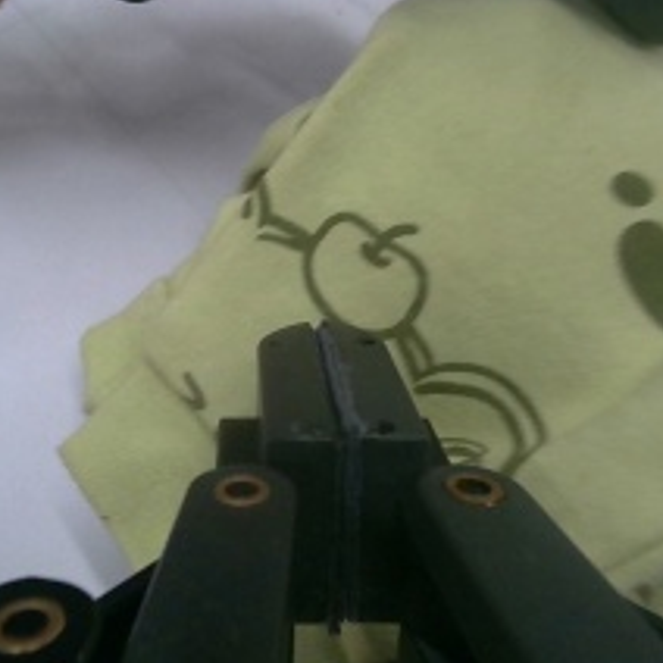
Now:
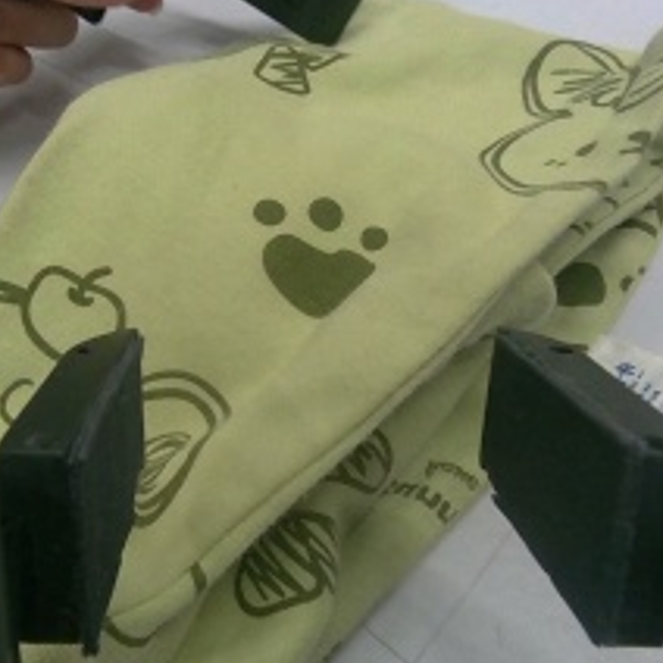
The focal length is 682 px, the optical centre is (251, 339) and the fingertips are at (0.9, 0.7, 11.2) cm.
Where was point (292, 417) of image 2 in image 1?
[655, 457]
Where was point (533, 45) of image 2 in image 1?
out of view
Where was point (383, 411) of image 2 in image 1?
out of view
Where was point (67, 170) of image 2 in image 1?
[379, 97]
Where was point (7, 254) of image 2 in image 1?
[298, 189]
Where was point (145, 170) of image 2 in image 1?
[475, 111]
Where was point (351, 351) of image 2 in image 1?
out of view
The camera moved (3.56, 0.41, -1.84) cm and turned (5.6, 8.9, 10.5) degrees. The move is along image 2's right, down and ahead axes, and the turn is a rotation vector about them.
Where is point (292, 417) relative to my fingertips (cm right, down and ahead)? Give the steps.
Same point in image 1: (655, 457)
Lens distortion: small
Corrected for the turn = (655, 457) rotated by (-5.6, -8.9, -10.5) degrees = (548, 452)
Disparity in x = 548 - 292 = 256 px
Pixels from centre = 548 - 251 = 297 px
Depth = (focal length * move right - pixels from centre * move ahead) / disparity = (682 * 3.56 - 297 * (-1.84)) / 256 = (2427.92 - (-546.48)) / 256 = 2974.4 / 256 = 11.6 cm
Right of the camera = (x - centre x) * depth / focal length = (292 - 251) * 11.6 / 682 = 0.7 cm
Down from the camera = (y - centre y) * depth / focal length = (417 - 339) * 11.6 / 682 = 1.3 cm
From the fingertips = (right, down, depth) - fingertips = (0.7, 1.3, 11.6) - (0.9, 0.7, 11.2) = (-0.2, 0.6, 0.4) cm
Between the fingers? yes
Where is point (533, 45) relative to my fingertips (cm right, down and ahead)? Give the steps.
Same point in image 1: out of view, so can't triangulate
Estimated depth ~ 18.9 cm
Right of the camera = (x - centre x) * depth / focal length = (533 - 251) * 18.9 / 682 = 7.8 cm
Down from the camera = (y - centre y) * depth / focal length = (45 - 339) * 18.9 / 682 = -8.1 cm
From the fingertips = (right, down, depth) - fingertips = (7.8, -8.1, 18.9) - (0.9, 0.7, 11.2) = (6.9, -8.8, 7.7) cm
Between the fingers? no
